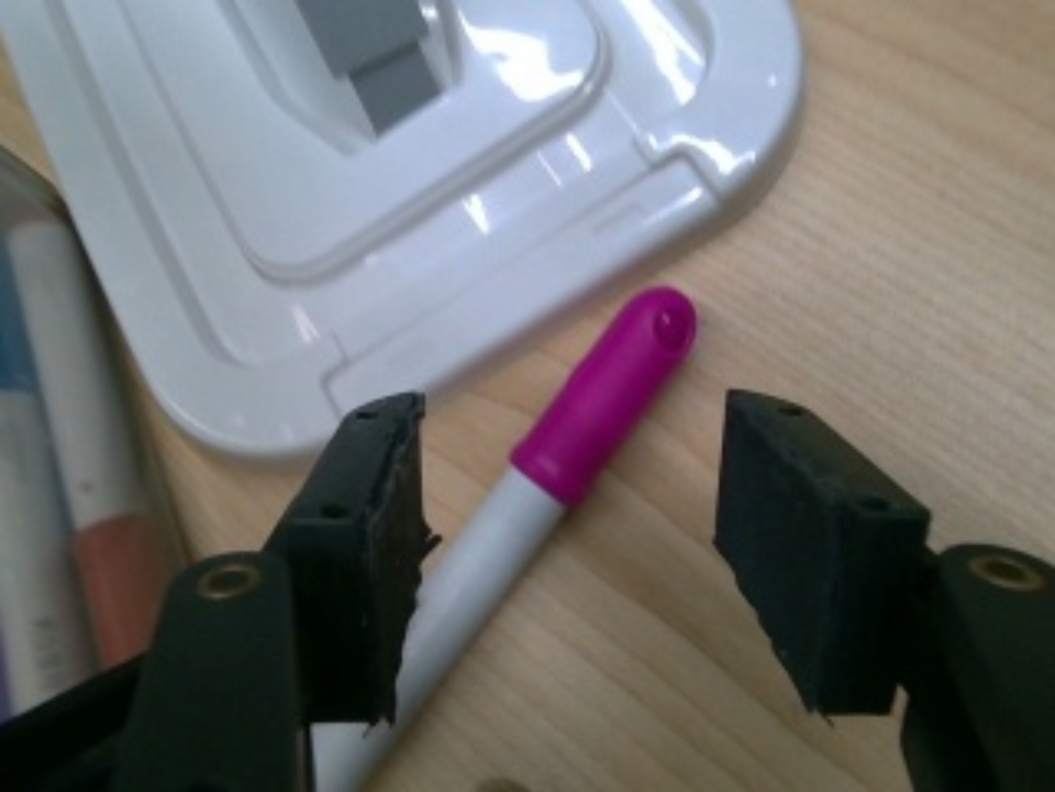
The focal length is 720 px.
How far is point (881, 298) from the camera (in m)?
0.146
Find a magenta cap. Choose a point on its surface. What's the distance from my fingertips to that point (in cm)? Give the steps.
Where the fingertips would meet: at (570, 438), depth ≈ 11.2 cm
Magenta cap: at (614, 384), depth ≈ 14.0 cm
Forward = object depth − fingertip depth = 14.0 − 11.2 = 2.8 cm
Right of the fingertips ≈ 1.1 cm
Down from the fingertips ≈ -0.9 cm
Distance = √(forward² + right² + down²) = √(2.8² + 1.1² + (-0.9)²) = 3.1 cm
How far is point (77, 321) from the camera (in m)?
0.170
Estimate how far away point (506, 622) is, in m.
0.149
